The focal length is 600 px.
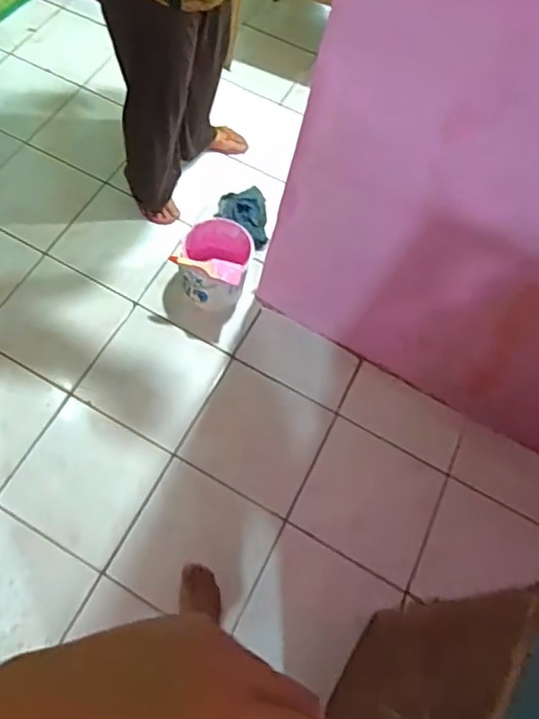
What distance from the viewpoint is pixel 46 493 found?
4.699 feet

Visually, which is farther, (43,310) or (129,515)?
(43,310)

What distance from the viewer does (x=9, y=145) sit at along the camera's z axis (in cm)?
181.1

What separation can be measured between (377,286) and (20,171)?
116.6 centimetres

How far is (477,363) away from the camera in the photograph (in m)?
1.545

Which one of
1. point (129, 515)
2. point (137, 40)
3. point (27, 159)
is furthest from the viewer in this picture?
point (27, 159)

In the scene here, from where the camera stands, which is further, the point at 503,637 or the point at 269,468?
the point at 269,468

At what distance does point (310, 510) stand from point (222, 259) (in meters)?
0.645

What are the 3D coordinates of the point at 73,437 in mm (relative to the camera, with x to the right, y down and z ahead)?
(-490, 189, 1490)

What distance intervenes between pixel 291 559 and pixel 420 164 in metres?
0.909

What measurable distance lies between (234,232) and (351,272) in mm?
346

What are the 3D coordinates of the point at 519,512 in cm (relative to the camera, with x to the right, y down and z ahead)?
(57.8, 34.8, 152.1)

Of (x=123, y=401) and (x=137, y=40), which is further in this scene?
(x=123, y=401)

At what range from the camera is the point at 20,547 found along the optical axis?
1375 millimetres

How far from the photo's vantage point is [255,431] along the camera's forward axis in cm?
155.1

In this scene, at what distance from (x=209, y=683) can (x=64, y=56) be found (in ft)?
7.370

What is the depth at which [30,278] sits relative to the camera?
1666 millimetres

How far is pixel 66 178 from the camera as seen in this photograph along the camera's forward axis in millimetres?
1786

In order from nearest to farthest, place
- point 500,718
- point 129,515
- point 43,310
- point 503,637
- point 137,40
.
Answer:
point 500,718 → point 503,637 → point 137,40 → point 129,515 → point 43,310

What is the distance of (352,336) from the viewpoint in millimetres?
1622

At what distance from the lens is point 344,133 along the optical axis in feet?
3.626

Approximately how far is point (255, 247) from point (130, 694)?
1464 millimetres

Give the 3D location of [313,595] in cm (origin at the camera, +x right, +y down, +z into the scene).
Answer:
(9.0, 51.5, 141.5)
